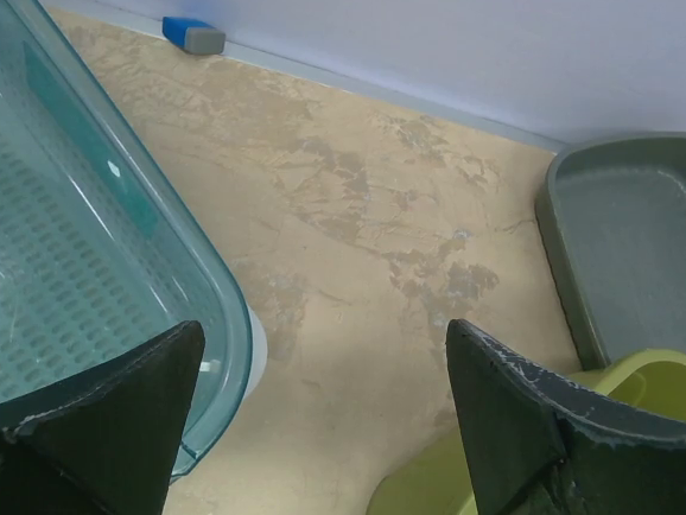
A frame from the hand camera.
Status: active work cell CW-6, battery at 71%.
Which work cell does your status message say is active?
The active work cell is CW-6.

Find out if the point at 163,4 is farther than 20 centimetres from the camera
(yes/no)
yes

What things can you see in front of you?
A teal see-through container, a grey tray, a yellow-green container, and a small blue and grey block.

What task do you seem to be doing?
I can't tell for sure, but my open gripper is over a table with containers, so I may be about to pick up or move something.

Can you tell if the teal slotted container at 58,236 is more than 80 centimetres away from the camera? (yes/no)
no

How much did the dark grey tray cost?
I can't tell its price from a photo.

